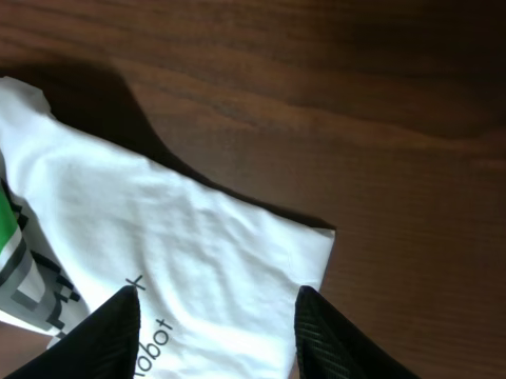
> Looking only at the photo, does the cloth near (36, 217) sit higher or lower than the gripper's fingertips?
The cloth near (36, 217) is higher in the photo.
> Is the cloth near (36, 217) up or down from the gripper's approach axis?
For pointing at the cloth near (36, 217), the required vertical shift in the tool frame is down.
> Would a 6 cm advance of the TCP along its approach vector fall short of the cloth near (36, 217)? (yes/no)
yes
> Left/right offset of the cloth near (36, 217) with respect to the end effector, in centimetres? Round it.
The horizontal offset in the image from the tool tip to the cloth near (36, 217) is 12 cm left.
